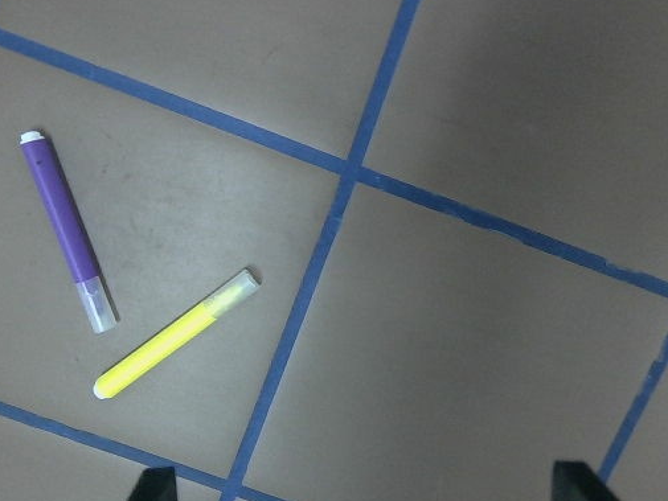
1. Give the depth of pixel (7, 487) relative to the camera. No need to be exact. Say it as you would aloud.
forty-three centimetres
2. Looking at this photo, what's the depth of pixel (244, 265)? No need to be exact. Say it as you would aloud.
forty centimetres
3. please estimate depth for pixel (451, 132)
No need to be exact. Say it as you would aloud.
thirty-nine centimetres
4. Compute the depth of pixel (53, 350) in camera coordinates. No need to be exact. Say it as you would aloud.
forty-one centimetres
5. Distance of pixel (244, 265) relative to pixel (540, 31)? No need to be exact. Say it as you would aloud.
twenty-three centimetres
6. distance camera pixel (83, 443)
No need to be exact. Say it as you would aloud.
forty-two centimetres
7. Could you estimate how far pixel (540, 31) is from the camera? No need to be exact. Say it as you would aloud.
thirty-eight centimetres
